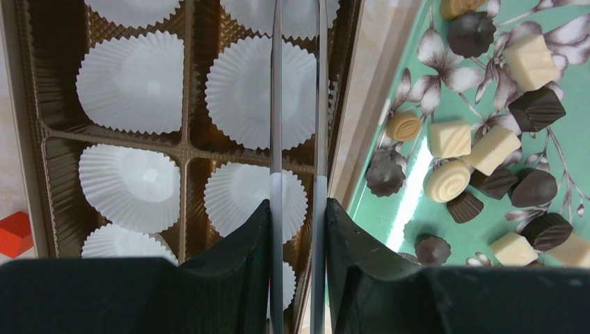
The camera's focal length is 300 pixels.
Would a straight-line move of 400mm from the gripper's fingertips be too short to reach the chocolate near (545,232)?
No
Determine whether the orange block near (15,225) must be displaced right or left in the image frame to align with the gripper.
Right
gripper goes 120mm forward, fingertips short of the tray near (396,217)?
No
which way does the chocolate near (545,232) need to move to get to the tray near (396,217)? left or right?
Left
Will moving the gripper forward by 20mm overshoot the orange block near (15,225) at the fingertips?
No
